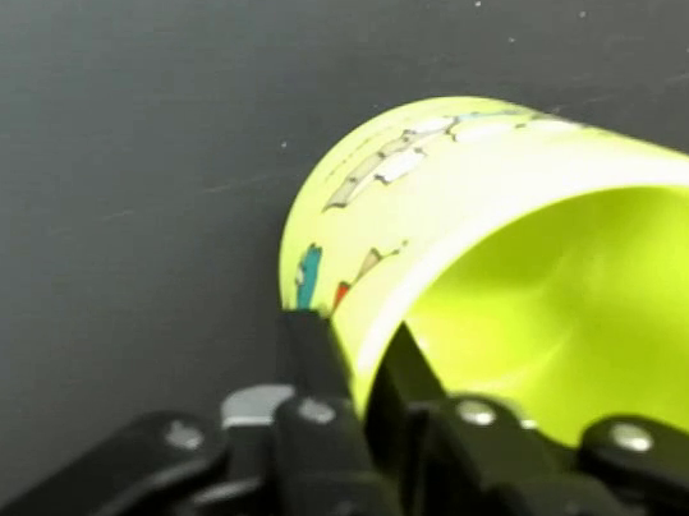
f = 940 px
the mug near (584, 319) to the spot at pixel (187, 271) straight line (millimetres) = 114
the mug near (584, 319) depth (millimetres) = 235
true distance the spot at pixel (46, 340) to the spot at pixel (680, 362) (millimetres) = 177
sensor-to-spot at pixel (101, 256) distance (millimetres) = 276
